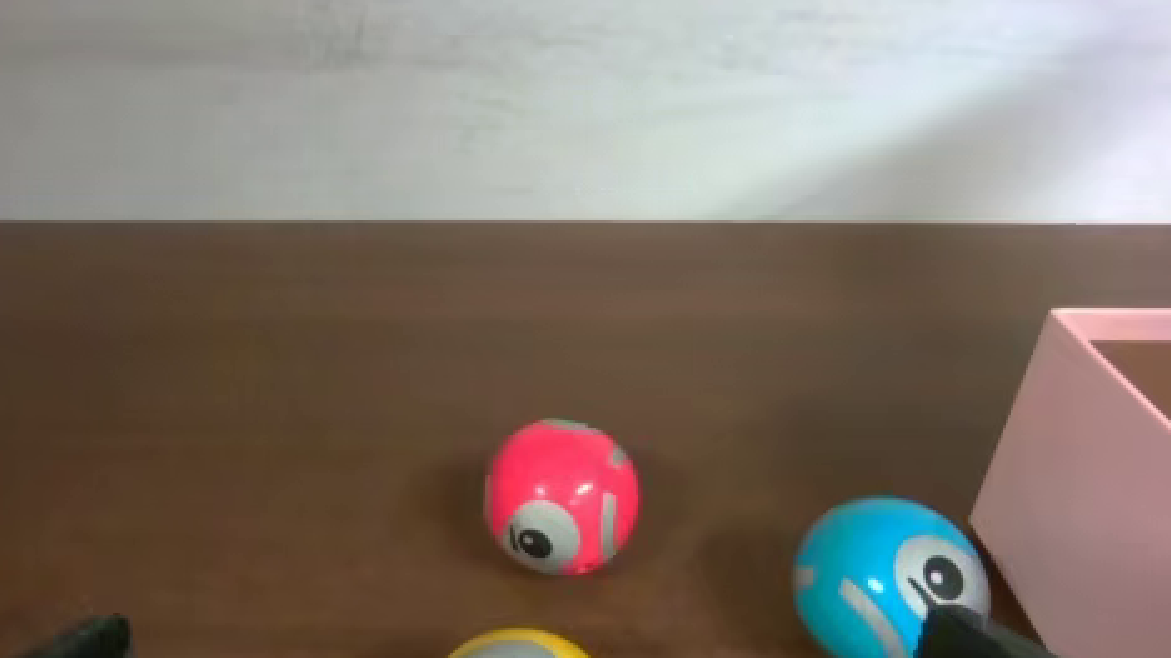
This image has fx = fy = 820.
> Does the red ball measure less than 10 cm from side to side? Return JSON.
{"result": true}
